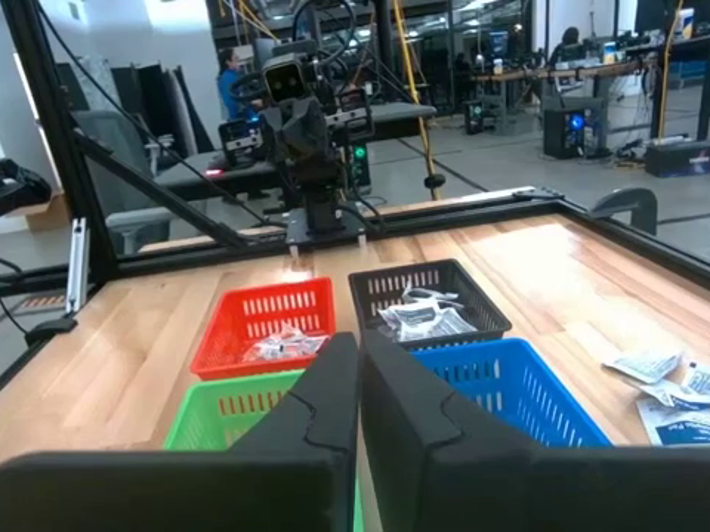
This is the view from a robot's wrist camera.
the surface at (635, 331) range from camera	44.0 cm
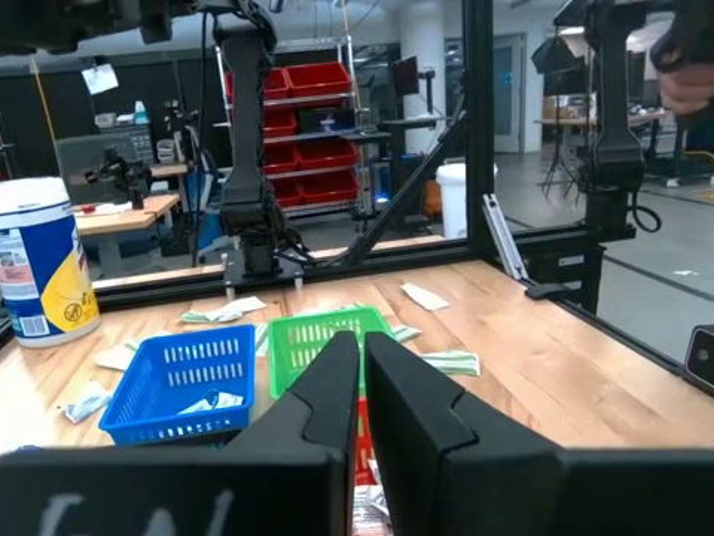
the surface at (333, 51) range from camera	365.0 cm
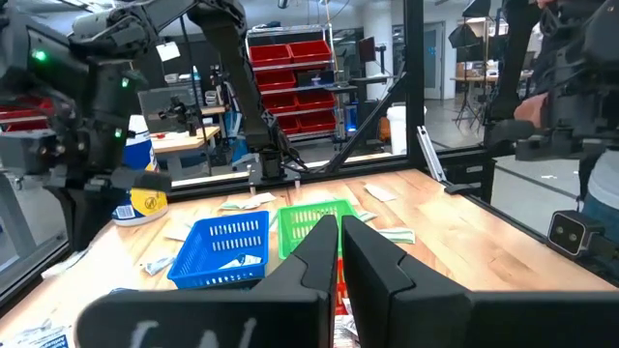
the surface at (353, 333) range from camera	29.2 cm
